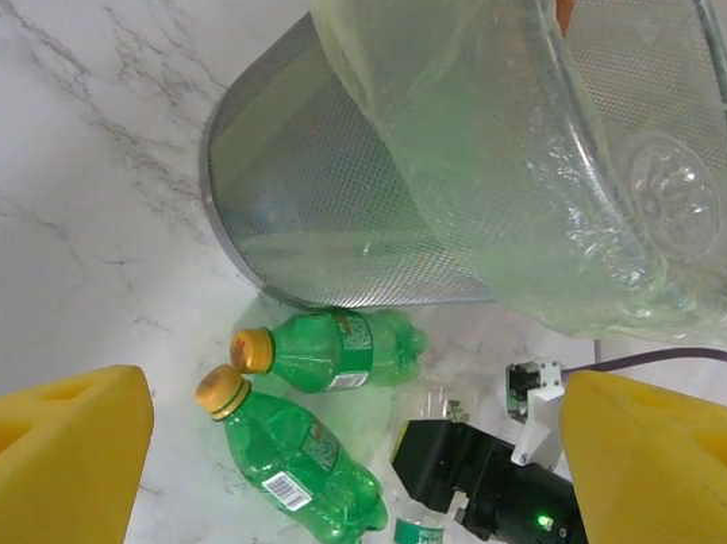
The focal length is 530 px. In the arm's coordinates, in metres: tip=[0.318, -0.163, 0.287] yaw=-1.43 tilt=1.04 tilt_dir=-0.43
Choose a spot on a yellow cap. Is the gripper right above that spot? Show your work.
Yellow cap: pixel (222, 392)
Spot straight below the gripper: (19, 386)
Offset right in the image ≈ 0.102 m
Offset up in the image ≈ 0.000 m
Image right, in the arm's axes = (cos(yaw), sin(yaw)) = (cos(-1.43), sin(-1.43)) = (0.140, -0.990)
Image up, in the arm's axes = (-sin(yaw), cos(yaw)) = (0.990, 0.140)
Move = offset right * image right + offset up * image up = 0.102 * (0.140, -0.990) + 0.000 * (0.990, 0.140) = (0.014, -0.101) m
New position = tip + move = (0.318, -0.163) + (0.014, -0.101) = (0.332, -0.264) m
Distance to move = sqrt(0.014^2 + (-0.101)^2) = 0.102 m
Lined up (within 0.02 m)? 0.102 >= 0.02, so no
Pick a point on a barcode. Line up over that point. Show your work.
Barcode: pixel (281, 486)
Spot straight below the gripper: (19, 386)
Offset right in the image ≈ 0.144 m
Offset up in the image ≈ -0.057 m
Image right, in the arm's axes = (cos(yaw), sin(yaw)) = (cos(-1.43), sin(-1.43)) = (0.140, -0.990)
Image up, in the arm's axes = (-sin(yaw), cos(yaw)) = (0.990, 0.140)
Move = offset right * image right + offset up * image up = 0.144 * (0.140, -0.990) + (-0.057) * (0.990, 0.140) = (-0.036, -0.151) m
New position = tip + move = (0.318, -0.163) + (-0.036, -0.151) = (0.282, -0.314) m
Distance to move = sqrt((-0.036)^2 + (-0.151)^2) = 0.155 m
Lined up already (within 0.02 m)? 0.155 >= 0.02, so no
